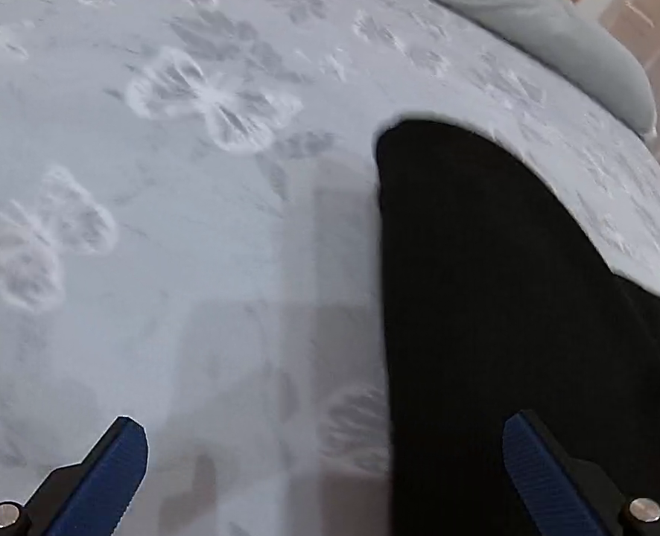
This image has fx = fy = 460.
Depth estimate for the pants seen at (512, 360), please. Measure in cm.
~16.4 centimeters
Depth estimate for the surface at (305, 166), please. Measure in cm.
~27.6 centimeters
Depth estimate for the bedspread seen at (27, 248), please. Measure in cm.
~16.7 centimeters
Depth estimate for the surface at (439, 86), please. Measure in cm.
~46.0 centimeters
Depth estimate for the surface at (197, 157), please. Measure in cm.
~24.4 centimeters
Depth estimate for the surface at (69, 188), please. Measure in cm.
~19.4 centimeters
